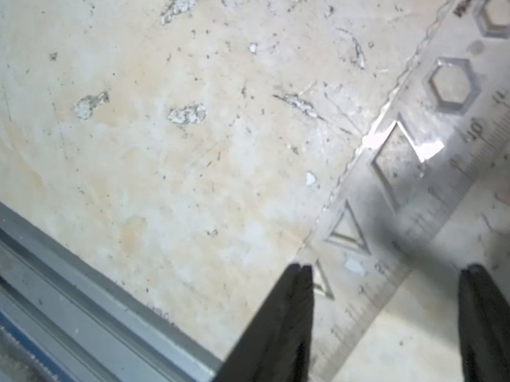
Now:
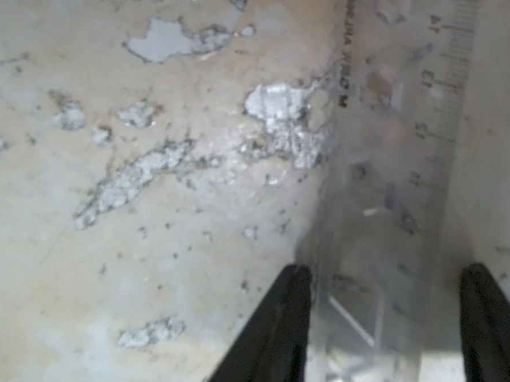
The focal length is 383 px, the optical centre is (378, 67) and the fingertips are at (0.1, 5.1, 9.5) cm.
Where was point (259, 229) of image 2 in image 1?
[258, 47]
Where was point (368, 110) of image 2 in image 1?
out of view
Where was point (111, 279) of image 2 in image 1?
[172, 66]
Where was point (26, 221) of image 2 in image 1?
[138, 13]
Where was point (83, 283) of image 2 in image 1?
[158, 65]
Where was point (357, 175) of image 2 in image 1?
[327, 12]
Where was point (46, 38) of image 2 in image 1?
out of view
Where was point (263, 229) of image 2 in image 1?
[261, 47]
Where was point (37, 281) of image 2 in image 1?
[136, 58]
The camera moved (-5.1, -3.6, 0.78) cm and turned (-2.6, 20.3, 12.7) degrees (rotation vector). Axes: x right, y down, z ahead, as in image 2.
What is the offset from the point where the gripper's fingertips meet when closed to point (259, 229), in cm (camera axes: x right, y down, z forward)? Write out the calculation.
Same point in image 1: (258, 47)
Lens distortion: small
Without the rotation = (258, 47) rotated by (2.6, -20.3, -12.7) degrees = (79, 73)
Disparity in x = 79 - 259 = -180 px
Pixels from centre = 79 - 378 = -299 px
Depth = (focal length * move right - pixels from centre * move ahead) / disparity = (383 * (-5.1) - (-299) * 0.78) / (-180) = (-1953.3 - (-233.22)) / (-180) = -1720.08 / (-180) = 9.6 cm
Right of the camera: about -3.0 cm
Down from the camera: about 3.8 cm
From the fingertips = (right, down, depth) - fingertips = (-3.0, 3.8, 9.6) - (0.1, 5.1, 9.5) = (-3.1, -1.3, 0.1) cm
Between the fingers? maybe
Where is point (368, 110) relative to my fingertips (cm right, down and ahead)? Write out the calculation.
Same point in image 1: out of view, so can't triangulate
Estimated depth: about 8.8 cm
Right of the camera = (x - centre x) * depth / focal length = (368 - 378) * 8.8 / 383 = -0.2 cm
Down from the camera = (y - centre y) * depth / focal length = (110 - 67) * 8.8 / 383 = 1.0 cm
From the fingertips = (right, down, depth) - fingertips = (-0.2, 1.0, 8.8) - (0.1, 5.1, 9.5) = (-0.3, -4.1, -0.7) cm
Between the fingers? no
